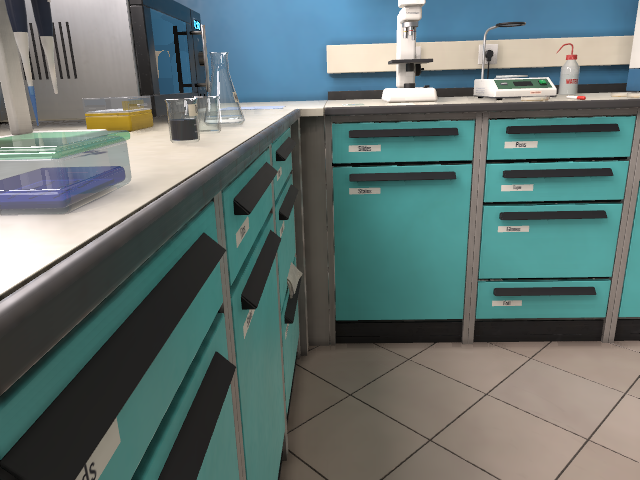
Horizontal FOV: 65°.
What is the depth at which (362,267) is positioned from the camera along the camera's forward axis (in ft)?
6.142

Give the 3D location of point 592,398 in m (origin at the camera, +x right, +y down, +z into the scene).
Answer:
(0.863, 0.502, 1.605)

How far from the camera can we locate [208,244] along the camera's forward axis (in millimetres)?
548

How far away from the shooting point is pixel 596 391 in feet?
5.380

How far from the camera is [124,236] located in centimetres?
28.3

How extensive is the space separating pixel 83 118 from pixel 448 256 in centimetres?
127.0

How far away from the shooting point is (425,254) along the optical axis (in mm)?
1850

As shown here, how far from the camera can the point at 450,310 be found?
1.912m

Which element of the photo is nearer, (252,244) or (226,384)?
(226,384)

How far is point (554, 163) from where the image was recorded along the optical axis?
1738mm

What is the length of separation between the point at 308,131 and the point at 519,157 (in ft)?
2.389

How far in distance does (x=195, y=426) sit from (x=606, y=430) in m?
1.403

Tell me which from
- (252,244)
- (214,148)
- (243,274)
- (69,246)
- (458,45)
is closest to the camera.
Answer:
(69,246)

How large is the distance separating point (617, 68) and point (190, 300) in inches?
99.53

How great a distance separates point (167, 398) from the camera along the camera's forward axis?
1.438 feet

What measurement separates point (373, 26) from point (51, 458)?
7.694 ft

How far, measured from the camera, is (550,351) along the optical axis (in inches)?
74.27

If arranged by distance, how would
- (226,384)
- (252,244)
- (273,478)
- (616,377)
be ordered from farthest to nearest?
1. (616,377)
2. (273,478)
3. (252,244)
4. (226,384)

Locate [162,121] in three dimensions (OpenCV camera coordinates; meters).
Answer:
(-0.376, -0.283, 1.211)

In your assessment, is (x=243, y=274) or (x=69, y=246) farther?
(x=243, y=274)

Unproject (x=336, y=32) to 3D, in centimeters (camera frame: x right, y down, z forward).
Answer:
(7.5, -94.4, 230.6)

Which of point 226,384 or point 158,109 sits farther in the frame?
point 158,109

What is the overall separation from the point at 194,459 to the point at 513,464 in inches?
45.42
